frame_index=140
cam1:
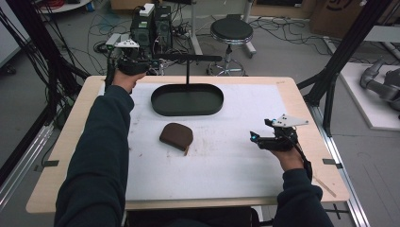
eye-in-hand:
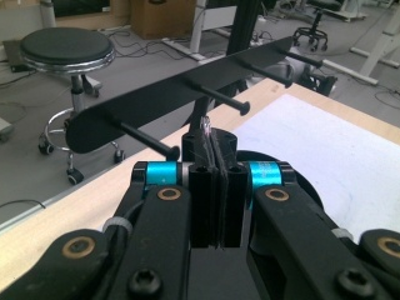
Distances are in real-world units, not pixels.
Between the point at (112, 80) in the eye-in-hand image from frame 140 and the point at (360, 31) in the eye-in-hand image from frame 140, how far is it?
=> around 3471 millimeters
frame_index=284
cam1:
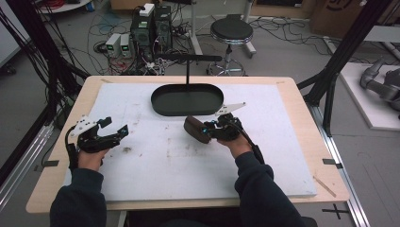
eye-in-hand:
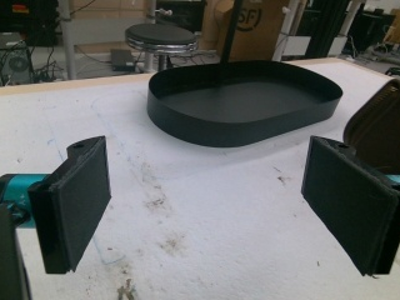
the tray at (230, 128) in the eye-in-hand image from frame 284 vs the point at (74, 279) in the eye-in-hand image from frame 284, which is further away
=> the tray at (230, 128) in the eye-in-hand image from frame 284
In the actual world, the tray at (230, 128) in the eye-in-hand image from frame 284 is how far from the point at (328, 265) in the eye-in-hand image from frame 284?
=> around 143 millimeters
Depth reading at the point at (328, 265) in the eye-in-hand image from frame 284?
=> around 188 millimeters
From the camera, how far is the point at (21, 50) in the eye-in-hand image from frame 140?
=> around 835 millimeters
